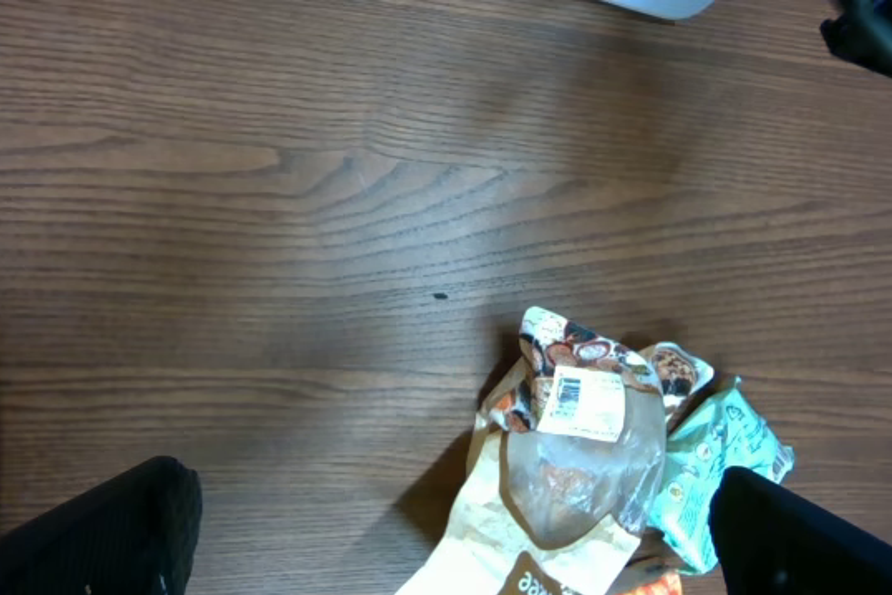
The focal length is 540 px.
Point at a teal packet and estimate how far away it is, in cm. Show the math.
Position in the image: (723, 438)
Edge pixels: (663, 539), (758, 416)
Span in the image = √((758 - 663)² + (539 - 416)²) = 155 px
True span ≈ 10.1 cm
Distance = focal length · true span / span in the image = 540 · 10.1 / 155 = 35.2 cm
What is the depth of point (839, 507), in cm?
39.9
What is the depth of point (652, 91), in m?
0.347
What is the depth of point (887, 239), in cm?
39.6
